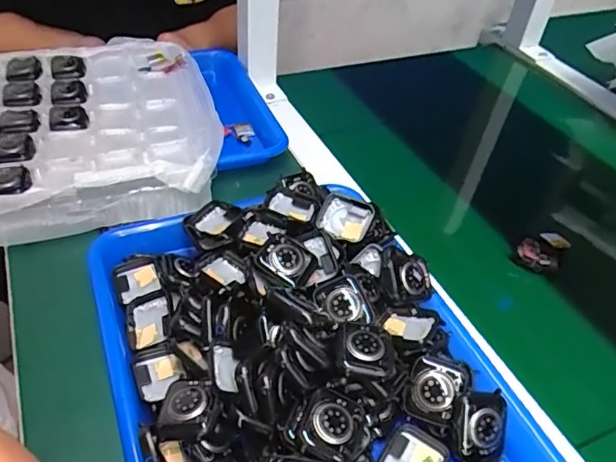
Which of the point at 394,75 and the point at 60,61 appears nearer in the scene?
the point at 60,61

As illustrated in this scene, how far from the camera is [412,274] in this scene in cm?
38.6

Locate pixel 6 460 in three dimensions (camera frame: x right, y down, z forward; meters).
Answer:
(-0.164, 0.125, 0.266)

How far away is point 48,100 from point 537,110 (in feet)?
2.26

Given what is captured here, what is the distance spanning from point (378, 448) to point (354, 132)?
0.63 meters

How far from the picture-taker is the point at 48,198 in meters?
0.43

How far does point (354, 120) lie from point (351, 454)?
64.1 cm

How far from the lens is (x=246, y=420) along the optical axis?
30.4 centimetres

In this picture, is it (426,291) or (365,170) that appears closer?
(426,291)

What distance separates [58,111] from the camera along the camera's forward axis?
0.54 m

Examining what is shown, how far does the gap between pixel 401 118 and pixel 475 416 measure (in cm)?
64.2

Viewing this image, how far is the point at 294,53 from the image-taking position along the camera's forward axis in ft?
4.33

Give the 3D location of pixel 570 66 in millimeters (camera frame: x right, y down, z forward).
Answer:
(374, -233, 775)

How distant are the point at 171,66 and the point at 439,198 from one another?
540mm

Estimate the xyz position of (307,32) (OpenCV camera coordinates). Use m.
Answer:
(-0.003, -0.478, 1.275)

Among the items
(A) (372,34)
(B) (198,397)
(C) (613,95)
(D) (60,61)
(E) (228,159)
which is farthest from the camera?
(A) (372,34)

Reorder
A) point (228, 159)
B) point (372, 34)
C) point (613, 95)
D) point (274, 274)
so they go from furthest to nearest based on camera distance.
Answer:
1. point (372, 34)
2. point (613, 95)
3. point (228, 159)
4. point (274, 274)

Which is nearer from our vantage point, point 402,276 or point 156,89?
point 402,276

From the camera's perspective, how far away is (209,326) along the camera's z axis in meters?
0.35

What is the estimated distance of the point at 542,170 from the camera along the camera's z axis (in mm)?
848

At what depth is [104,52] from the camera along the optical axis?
2.053 feet

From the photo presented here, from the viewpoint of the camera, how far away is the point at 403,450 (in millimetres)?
331

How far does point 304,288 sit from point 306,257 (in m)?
0.02
